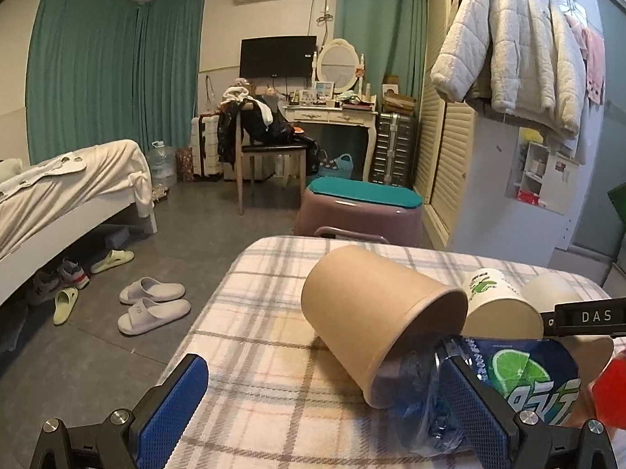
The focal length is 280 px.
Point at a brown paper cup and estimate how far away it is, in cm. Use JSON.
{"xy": [360, 299], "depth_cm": 15.6}
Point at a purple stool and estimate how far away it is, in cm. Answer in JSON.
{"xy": [385, 214], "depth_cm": 65.3}
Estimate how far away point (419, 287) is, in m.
0.145
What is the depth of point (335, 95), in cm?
207.7
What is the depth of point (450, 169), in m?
1.354
